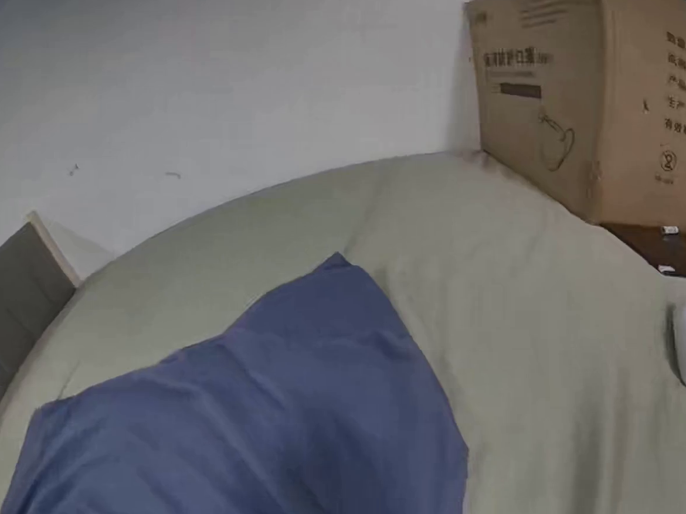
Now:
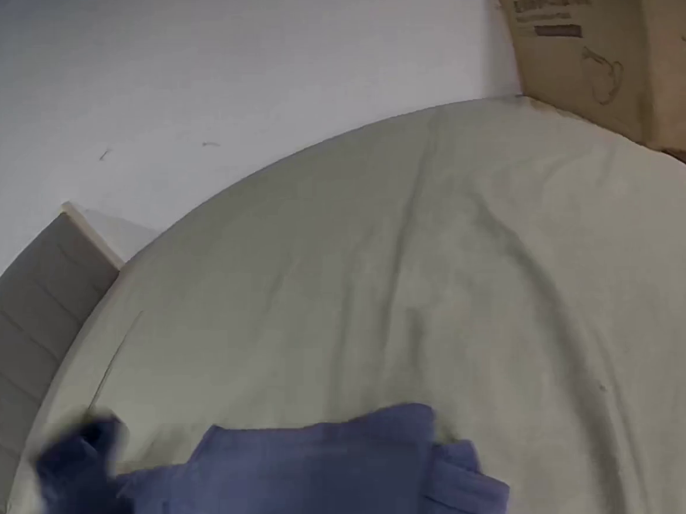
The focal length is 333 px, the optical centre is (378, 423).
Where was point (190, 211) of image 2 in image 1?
[148, 238]
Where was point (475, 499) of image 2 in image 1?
out of view
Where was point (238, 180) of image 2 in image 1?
[197, 213]
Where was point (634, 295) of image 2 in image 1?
[506, 419]
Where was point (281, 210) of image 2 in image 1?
[219, 269]
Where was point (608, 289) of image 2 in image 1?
[480, 412]
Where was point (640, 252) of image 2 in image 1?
[531, 365]
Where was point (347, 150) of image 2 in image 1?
[297, 203]
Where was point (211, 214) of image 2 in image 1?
[163, 250]
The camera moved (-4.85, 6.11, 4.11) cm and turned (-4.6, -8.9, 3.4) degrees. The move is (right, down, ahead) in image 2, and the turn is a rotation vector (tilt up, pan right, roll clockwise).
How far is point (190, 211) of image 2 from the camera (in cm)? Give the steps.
Match in image 1: (148, 238)
Lens distortion: too large to triangulate
Depth ≈ 84.9 cm
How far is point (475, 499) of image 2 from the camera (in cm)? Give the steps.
Match in image 1: out of view, so can't triangulate
Depth ≈ 15.0 cm
